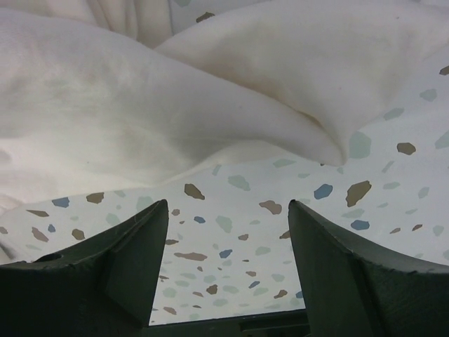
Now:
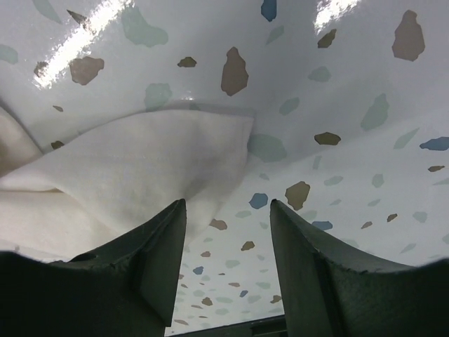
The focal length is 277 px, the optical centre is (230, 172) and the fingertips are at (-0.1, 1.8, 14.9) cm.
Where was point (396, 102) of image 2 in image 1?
out of view
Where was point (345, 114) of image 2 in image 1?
[429, 131]
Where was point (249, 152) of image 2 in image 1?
[348, 145]
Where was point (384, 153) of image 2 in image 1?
[439, 170]
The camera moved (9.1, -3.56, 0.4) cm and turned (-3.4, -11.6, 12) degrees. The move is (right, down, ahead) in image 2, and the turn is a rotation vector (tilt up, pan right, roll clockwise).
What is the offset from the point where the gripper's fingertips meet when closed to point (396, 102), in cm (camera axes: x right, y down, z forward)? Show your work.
Same point in image 1: out of view, so can't triangulate
Depth ≈ 13.1 cm
Right of the camera ≈ 8.0 cm
Down from the camera ≈ -3.4 cm
Offset = (right, down, depth) - fingertips = (8.0, -3.4, 13.1) - (-0.1, 1.8, 14.9) = (8.1, -5.2, -1.8) cm
Between the fingers? no
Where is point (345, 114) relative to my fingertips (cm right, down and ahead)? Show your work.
Same point in image 1: (429, 131)
Lens distortion: small
Corrected for the turn = (429, 131) rotated by (3.4, 11.6, -12) degrees = (516, 48)
Parallax in x = 516 - 345 = 171 px
Pixels from centre = 516 - 230 = 286 px
Depth = (focal length × move right - pixels from centre × move ahead) / parallax = (277 × 9.1 - 286 × 0.4) / 171 = (2520.7 - 114.4) / 171 = 2406.3 / 171 = 14.1 cm
Right of the camera = (x - centre x) × depth / focal length = (345 - 230) × 14.1 / 277 = 5.9 cm
Down from the camera = (y - centre y) × depth / focal length = (114 - 172) × 14.1 / 277 = -3.0 cm
Offset = (right, down, depth) - fingertips = (5.9, -3.0, 14.1) - (-0.1, 1.8, 14.9) = (6.0, -4.8, -0.8) cm
Between the fingers? no
